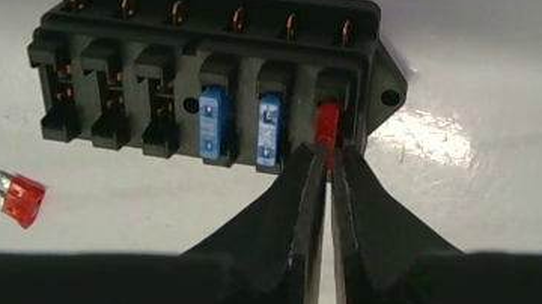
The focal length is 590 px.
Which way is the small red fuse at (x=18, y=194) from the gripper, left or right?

Left

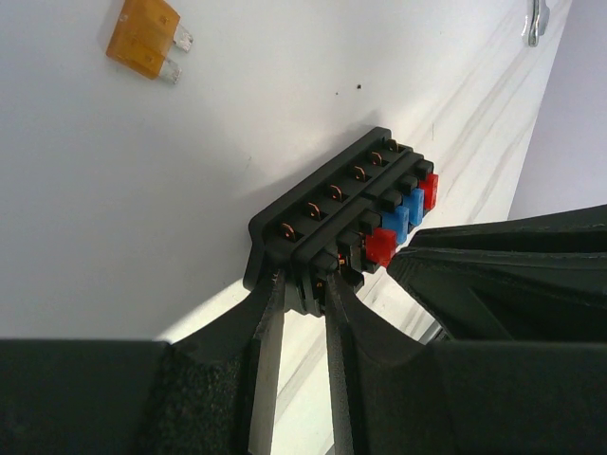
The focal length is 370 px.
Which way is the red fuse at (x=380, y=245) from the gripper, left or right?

Right

